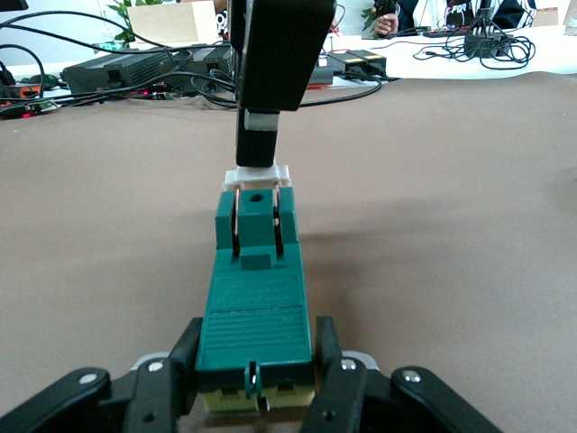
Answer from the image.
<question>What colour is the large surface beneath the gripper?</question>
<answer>Brown</answer>
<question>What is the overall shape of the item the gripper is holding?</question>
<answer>It is a long, boxy shape with a notched far end.</answer>
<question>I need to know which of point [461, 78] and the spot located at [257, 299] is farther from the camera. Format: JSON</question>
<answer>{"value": "point [461, 78]"}</answer>
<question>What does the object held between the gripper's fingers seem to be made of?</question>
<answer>It seems to be made of hard plastic.</answer>
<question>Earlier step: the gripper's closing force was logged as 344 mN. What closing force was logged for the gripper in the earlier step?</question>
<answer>344 mN</answer>
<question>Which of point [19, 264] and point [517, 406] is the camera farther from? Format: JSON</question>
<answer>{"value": "point [19, 264]"}</answer>
